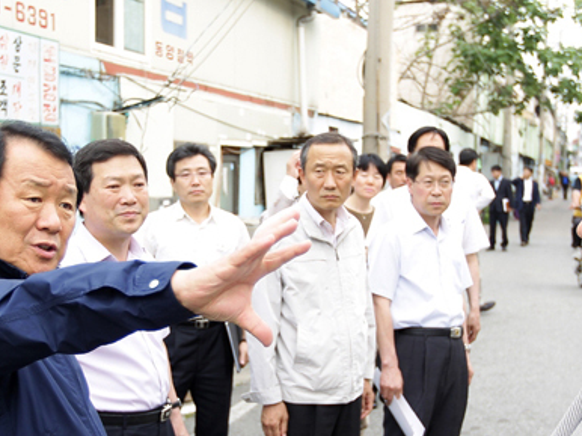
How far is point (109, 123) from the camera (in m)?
6.85
